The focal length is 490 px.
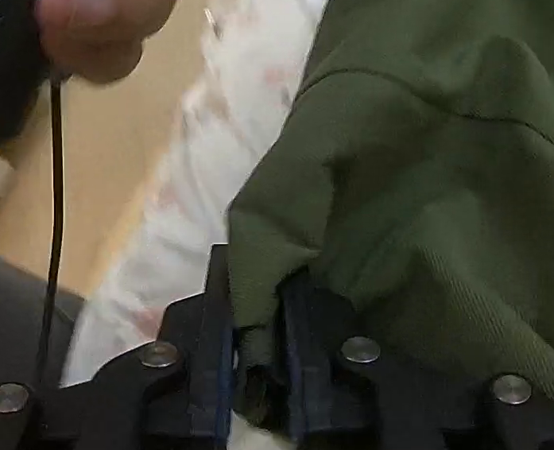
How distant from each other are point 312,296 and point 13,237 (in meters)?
1.292

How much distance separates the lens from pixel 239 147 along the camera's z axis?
0.259m

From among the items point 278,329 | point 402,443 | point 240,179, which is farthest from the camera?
point 240,179

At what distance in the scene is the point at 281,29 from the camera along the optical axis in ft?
0.939

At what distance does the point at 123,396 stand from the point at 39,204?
1.254m

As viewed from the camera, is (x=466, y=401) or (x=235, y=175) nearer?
(x=466, y=401)

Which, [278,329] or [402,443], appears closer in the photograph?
[402,443]

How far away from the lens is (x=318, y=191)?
0.111 meters

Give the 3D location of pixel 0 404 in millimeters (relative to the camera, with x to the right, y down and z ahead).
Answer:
(-44, 31, 67)

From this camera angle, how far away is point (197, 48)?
1.085 metres

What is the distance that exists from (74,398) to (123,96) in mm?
1180

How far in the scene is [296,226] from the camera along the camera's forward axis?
4.33 inches

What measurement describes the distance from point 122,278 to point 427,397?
22.3 cm

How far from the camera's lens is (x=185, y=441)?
0.073 m

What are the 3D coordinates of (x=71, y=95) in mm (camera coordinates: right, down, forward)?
(-589, -356, 1282)

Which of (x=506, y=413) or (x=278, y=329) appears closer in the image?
(x=506, y=413)

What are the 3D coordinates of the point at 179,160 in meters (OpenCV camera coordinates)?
(-0.055, -0.036, 0.272)

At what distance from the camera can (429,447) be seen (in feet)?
0.208

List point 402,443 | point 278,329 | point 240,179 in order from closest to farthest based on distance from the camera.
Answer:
1. point 402,443
2. point 278,329
3. point 240,179

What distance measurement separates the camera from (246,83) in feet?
0.913

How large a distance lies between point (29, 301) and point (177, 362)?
24.4 centimetres

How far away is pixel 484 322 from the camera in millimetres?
105

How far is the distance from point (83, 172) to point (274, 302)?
43.84 inches
